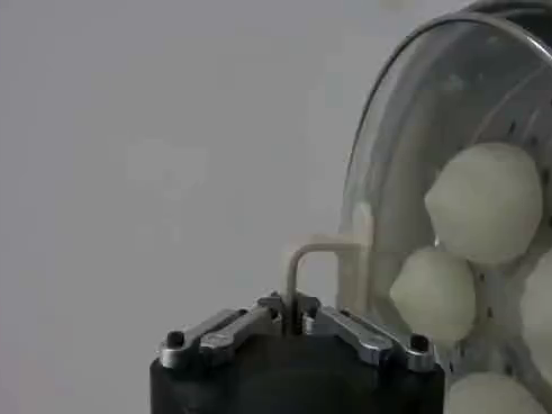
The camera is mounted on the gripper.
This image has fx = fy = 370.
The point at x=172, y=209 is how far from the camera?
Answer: 50.8 cm
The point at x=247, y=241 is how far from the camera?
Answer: 51.4 cm
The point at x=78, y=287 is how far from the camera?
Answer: 50.7 cm
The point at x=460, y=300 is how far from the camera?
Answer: 26.1 cm
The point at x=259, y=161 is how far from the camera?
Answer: 51.1 cm
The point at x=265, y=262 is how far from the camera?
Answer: 51.6 cm
